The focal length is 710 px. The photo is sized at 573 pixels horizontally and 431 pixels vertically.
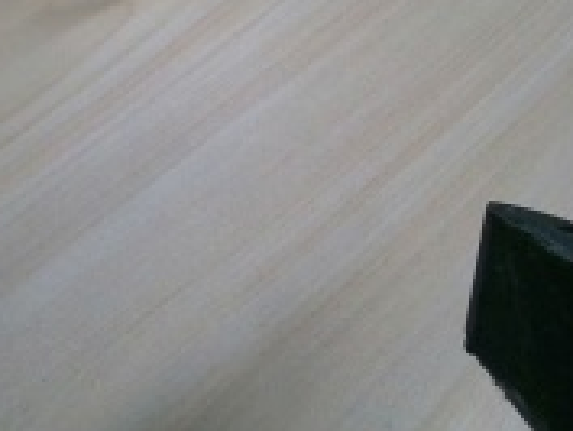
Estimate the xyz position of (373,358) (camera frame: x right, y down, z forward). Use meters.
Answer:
(0.019, 0.032, 0.165)

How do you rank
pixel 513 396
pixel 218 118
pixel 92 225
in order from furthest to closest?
pixel 218 118 > pixel 92 225 > pixel 513 396

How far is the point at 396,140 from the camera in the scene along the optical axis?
7.77 inches

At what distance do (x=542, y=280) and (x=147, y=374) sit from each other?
0.09 metres

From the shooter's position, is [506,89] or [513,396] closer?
[513,396]

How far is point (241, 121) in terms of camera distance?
0.19 metres

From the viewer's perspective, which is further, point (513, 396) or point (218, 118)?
point (218, 118)

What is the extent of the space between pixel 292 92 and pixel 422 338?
0.243ft

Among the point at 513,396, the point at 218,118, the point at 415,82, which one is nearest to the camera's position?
the point at 513,396

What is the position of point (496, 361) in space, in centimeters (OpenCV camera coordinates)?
(2.7, 1.9, 10.0)

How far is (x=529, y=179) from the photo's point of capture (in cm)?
20.2

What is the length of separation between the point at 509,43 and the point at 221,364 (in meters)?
0.14

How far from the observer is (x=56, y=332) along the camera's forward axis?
5.85 inches

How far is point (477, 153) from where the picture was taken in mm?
202

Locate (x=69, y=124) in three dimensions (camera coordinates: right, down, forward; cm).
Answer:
(-5.6, -2.3, 17.4)

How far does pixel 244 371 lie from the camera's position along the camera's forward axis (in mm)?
156

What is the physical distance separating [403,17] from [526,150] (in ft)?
0.18

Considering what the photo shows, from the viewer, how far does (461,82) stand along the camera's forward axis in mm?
214

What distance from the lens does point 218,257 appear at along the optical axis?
0.549 ft

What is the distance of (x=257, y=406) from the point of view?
15.3 centimetres

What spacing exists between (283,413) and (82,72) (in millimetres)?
102

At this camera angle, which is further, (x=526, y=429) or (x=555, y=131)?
(x=555, y=131)

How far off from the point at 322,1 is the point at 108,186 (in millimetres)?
93
